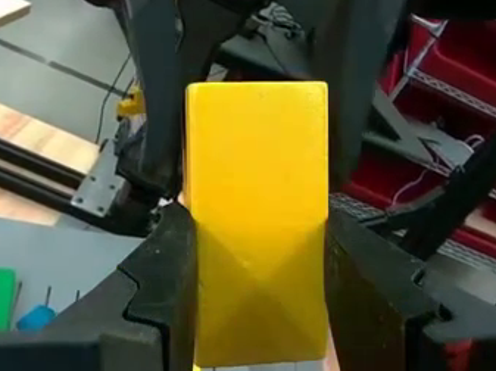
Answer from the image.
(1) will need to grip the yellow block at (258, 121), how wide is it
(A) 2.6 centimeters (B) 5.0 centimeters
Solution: A
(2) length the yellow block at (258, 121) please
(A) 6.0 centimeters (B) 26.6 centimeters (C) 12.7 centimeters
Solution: A
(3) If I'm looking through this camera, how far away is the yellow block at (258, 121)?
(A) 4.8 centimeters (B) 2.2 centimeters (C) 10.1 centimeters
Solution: C
